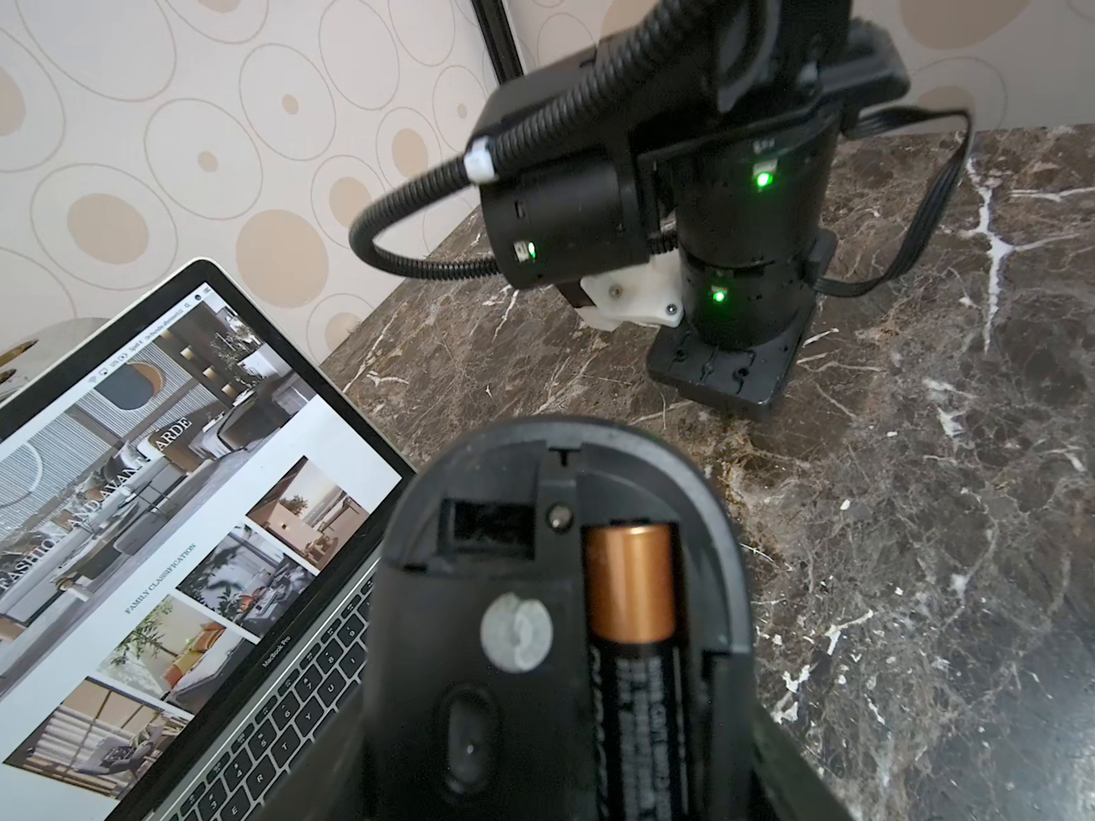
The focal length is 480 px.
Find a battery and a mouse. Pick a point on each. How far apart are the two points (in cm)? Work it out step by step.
Battery: at (631, 588), depth ≈ 6.8 cm
Mouse: at (559, 624), depth ≈ 6.7 cm
Gap in the image plane ≈ 1.1 cm
Depth gap = 6.8 − 6.7 = 0.1 cm
Total distance = √(gap in the image plane² + depth gap²) = √(1.1² + 0.1²) = 1.1 cm
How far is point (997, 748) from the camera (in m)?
0.198
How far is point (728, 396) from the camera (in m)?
0.232
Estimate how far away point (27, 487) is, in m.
0.248
